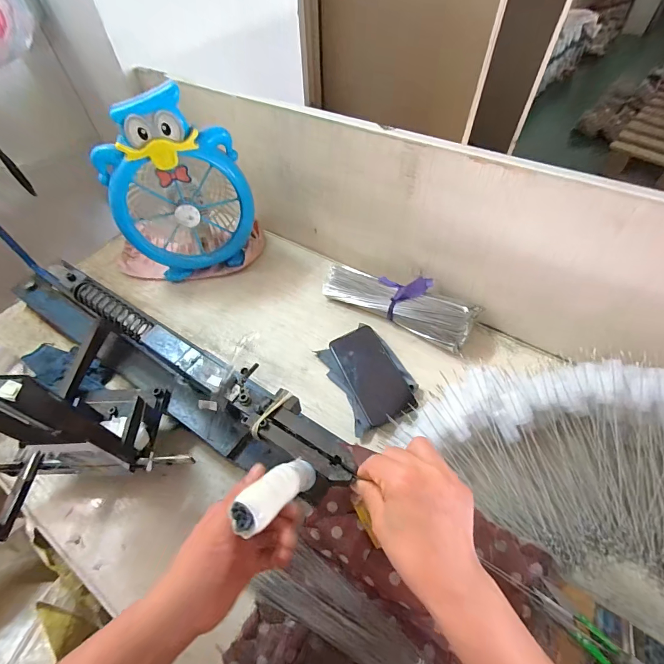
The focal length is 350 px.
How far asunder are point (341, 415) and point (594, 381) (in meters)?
0.342

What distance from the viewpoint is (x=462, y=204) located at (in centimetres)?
49.1

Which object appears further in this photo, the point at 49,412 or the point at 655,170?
the point at 655,170

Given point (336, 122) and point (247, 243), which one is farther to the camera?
point (247, 243)

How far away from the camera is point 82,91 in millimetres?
866

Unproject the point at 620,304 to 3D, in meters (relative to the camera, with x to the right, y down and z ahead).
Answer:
(0.371, -0.035, 0.454)

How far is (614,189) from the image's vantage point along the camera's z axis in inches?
15.21

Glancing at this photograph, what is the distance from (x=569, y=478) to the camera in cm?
44.2

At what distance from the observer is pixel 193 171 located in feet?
2.116

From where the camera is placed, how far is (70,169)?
2.928ft

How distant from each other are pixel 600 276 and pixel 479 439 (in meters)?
0.255

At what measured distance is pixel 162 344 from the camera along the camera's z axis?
1.350 ft

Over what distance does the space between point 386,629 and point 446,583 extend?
201 millimetres

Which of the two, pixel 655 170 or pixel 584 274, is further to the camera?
pixel 655 170

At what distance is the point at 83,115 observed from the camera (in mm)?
886

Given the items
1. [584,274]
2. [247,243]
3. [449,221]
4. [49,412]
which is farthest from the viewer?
[247,243]

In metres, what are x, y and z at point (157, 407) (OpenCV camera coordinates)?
(-0.232, 0.100, 0.470)

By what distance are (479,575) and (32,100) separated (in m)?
1.148

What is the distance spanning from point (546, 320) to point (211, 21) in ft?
2.918

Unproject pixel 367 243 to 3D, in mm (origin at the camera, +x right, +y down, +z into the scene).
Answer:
(65, -162, 646)

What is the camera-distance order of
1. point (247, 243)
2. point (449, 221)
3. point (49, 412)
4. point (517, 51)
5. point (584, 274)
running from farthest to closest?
point (517, 51) > point (247, 243) > point (449, 221) > point (584, 274) > point (49, 412)

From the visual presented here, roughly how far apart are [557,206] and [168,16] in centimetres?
80.3

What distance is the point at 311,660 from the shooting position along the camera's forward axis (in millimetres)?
357
